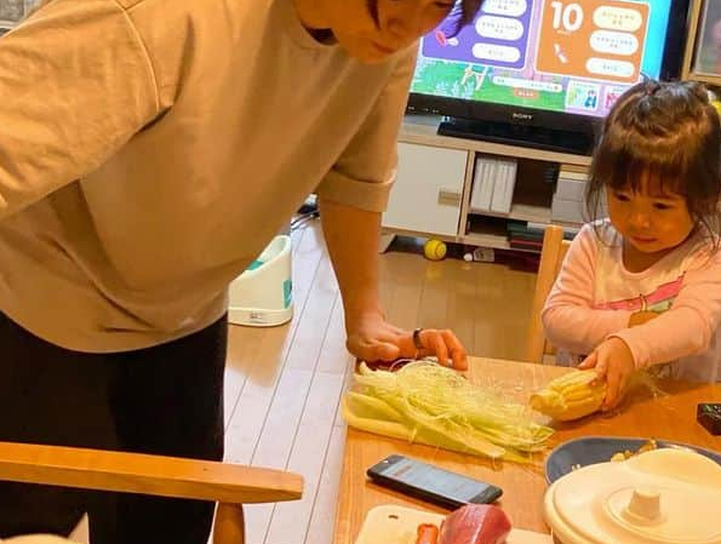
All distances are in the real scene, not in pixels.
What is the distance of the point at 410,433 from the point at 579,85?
9.91 ft

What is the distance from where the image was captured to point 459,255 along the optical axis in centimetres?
465

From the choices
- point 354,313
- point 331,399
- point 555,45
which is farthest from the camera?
point 555,45

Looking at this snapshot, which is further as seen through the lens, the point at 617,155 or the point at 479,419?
the point at 617,155

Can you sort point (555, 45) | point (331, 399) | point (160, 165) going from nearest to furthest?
1. point (160, 165)
2. point (331, 399)
3. point (555, 45)

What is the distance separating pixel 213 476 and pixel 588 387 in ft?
1.64

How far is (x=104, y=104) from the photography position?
1267 millimetres

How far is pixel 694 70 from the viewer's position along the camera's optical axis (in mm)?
4182

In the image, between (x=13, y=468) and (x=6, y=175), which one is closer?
(x=6, y=175)

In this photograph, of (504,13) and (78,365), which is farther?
(504,13)

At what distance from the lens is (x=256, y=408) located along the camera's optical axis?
3311mm

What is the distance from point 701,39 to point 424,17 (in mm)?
3033

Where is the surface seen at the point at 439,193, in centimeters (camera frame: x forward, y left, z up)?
(448, -27, 27)

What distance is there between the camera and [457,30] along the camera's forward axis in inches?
55.6

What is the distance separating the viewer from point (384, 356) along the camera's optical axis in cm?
171

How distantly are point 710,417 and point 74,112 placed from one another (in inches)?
35.7

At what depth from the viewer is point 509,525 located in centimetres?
129

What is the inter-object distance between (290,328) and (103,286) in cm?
226

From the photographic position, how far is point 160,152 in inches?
56.1

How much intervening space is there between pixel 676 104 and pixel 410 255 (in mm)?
2615

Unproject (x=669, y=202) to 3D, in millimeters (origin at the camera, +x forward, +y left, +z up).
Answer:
(1971, -461, 103)

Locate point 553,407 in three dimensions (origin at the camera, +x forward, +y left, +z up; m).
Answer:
(1.63, -0.24, -0.17)

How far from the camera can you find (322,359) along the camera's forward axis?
11.9 ft
